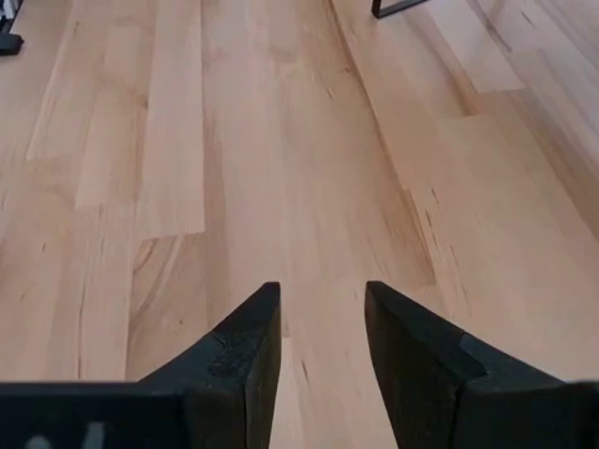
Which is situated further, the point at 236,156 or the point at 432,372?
the point at 236,156

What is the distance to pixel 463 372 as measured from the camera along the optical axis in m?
0.061

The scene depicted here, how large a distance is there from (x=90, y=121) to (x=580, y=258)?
0.373m

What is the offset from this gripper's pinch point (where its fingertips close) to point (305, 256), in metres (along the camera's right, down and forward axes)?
(-0.004, 0.001, 0.149)

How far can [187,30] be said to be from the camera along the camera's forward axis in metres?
0.402

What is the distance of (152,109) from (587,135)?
1.141ft

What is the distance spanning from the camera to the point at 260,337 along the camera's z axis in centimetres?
7.2

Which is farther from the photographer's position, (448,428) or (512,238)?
(512,238)

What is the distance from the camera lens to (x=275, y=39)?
390 mm

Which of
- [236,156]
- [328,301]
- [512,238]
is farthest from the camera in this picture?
[236,156]

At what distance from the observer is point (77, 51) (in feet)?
1.259

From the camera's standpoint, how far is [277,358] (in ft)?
0.302

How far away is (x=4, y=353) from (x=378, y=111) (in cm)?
30.6

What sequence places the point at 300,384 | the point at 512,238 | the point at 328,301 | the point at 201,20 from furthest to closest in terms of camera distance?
1. the point at 201,20
2. the point at 512,238
3. the point at 328,301
4. the point at 300,384

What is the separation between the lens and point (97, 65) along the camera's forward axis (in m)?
0.371

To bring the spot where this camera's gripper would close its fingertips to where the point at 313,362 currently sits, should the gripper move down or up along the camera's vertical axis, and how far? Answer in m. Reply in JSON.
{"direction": "down", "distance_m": 0.056}

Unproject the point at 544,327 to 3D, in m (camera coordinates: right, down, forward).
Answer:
(0.139, 0.059, 0.232)

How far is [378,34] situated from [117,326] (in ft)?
1.131

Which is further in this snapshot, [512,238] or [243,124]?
[243,124]

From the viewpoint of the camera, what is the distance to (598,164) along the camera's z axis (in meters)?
0.300

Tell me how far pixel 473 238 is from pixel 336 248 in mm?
90

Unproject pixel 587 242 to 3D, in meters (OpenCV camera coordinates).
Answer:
(0.185, 0.012, 0.263)

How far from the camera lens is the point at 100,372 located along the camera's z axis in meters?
0.217

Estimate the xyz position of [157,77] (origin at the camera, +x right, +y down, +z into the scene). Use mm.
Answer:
(-128, -132, 359)

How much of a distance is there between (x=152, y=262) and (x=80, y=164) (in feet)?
0.370

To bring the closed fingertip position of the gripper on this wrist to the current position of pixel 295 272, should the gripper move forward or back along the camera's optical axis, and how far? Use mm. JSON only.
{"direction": "forward", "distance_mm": 142}

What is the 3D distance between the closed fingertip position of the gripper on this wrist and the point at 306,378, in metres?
0.124
